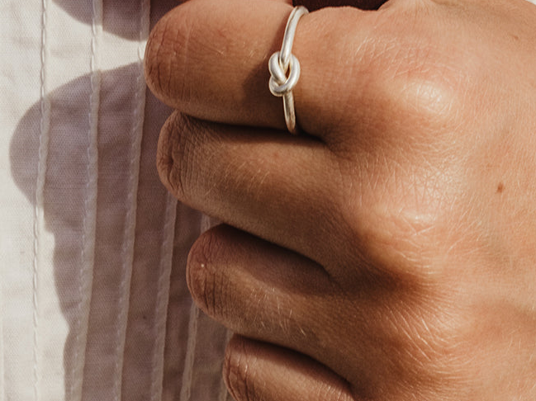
- the silver ring at 286,69 end-to-end length (inches): 0.8
